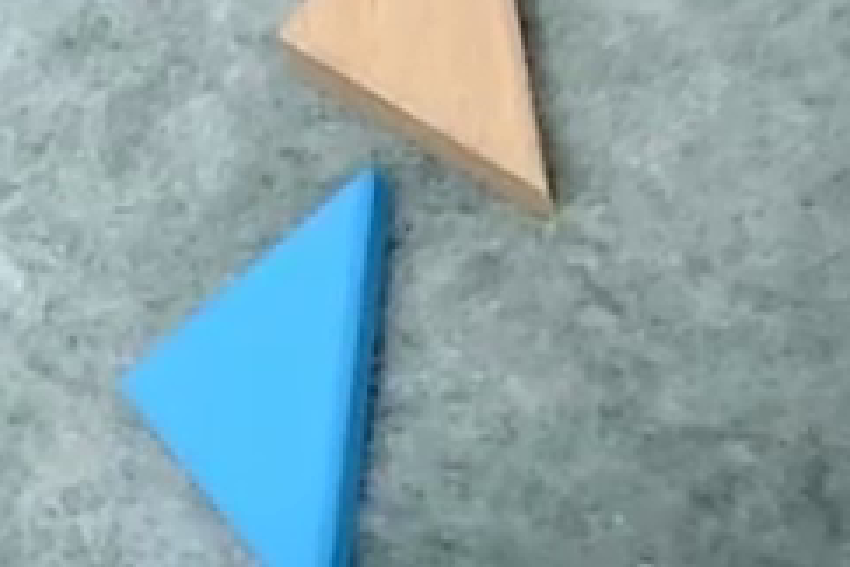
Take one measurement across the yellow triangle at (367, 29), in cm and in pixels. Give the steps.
Real size: about 2.2 cm
Opposite edges: (285, 44), (516, 3)
Apparent size = sqrt((516 - 285)^2 + (44 - 3)^2) = 235 px
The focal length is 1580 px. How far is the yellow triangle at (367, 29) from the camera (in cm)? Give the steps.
Depth = focal length * real size / apparent size = 1580 * 2.2 / 235 = 14.8 cm
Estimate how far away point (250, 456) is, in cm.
14.2
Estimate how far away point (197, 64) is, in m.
0.16
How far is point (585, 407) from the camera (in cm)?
13.9
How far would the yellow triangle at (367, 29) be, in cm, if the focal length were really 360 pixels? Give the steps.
Depth = focal length * real size / apparent size = 360 * 2.2 / 235 = 3.4 cm
